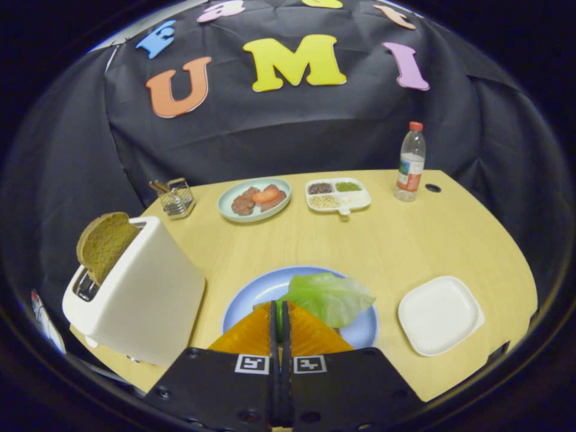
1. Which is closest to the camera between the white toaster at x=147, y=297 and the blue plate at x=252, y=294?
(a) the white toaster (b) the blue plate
a
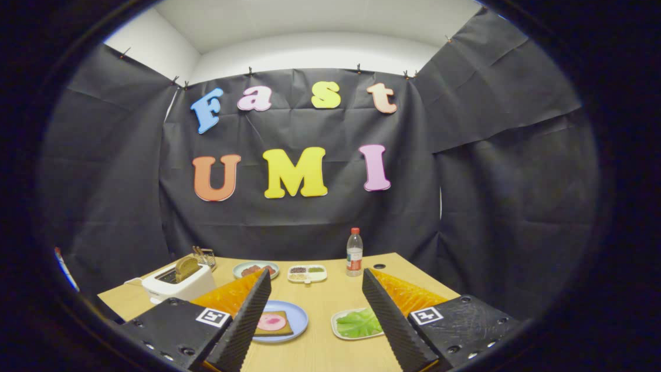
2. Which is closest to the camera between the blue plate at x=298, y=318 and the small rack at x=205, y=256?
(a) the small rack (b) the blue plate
b
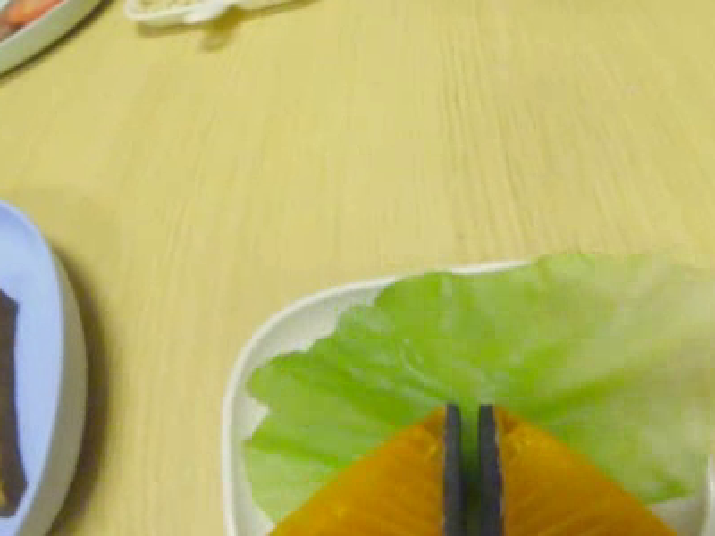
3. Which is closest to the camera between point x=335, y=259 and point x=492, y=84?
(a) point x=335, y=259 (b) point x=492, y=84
a
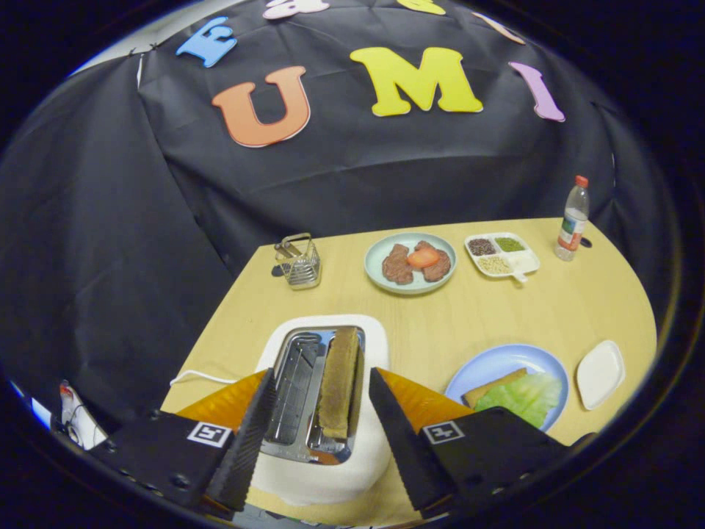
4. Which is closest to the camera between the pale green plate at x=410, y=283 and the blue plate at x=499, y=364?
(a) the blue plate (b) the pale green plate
a
